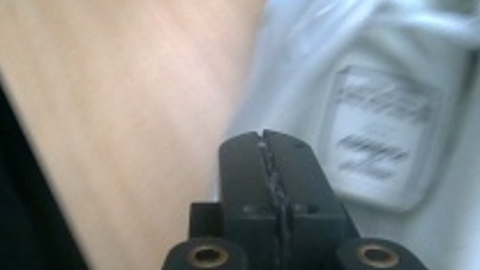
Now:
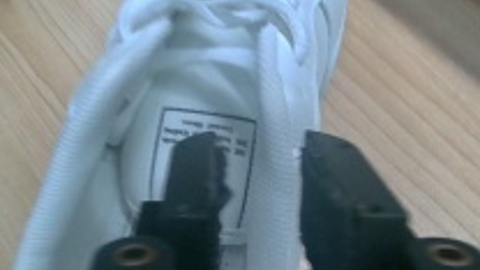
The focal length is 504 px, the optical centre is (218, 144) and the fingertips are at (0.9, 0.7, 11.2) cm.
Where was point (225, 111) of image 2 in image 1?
[411, 76]
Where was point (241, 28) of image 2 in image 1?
out of view
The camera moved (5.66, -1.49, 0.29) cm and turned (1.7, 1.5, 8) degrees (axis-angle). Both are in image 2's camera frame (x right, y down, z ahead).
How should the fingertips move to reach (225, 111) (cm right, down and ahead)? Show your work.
In image 1: (411, 76)
Lens distortion: small
Without the rotation = (411, 76) rotated by (-1.7, -1.5, -8) degrees = (385, 67)
Disparity in x = 385 − 225 = 160 px
Pixels from centre = 385 − 218 = 167 px
Depth = (focal length × move right − pixels from centre × move ahead) / disparity = (504 × 5.66 − 167 × 0.29) / 160 = (2852.64 − 48.43) / 160 = 2804.21 / 160 = 17.5 cm
Right of the camera = (x − centre x) × depth / focal length = (225 − 218) × 17.5 / 504 = 0.2 cm
Down from the camera = (y − centre y) × depth / focal length = (111 − 144) × 17.5 / 504 = -1.1 cm
From the fingertips = (right, down, depth) − fingertips = (0.2, -1.1, 17.5) − (0.9, 0.7, 11.2) = (-0.7, -1.8, 6.3) cm
Between the fingers? no
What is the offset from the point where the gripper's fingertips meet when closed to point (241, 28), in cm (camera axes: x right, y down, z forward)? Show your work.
In image 1: out of view, so can't triangulate
Estimated depth ≈ 16.7 cm
Right of the camera = (x − centre x) × depth / focal length = (241 − 218) × 16.7 / 504 = 0.8 cm
Down from the camera = (y − centre y) × depth / focal length = (28 − 144) × 16.7 / 504 = -3.8 cm
From the fingertips = (right, down, depth) − fingertips = (0.8, -3.8, 16.7) − (0.9, 0.7, 11.2) = (-0.1, -4.5, 5.5) cm
Between the fingers? no
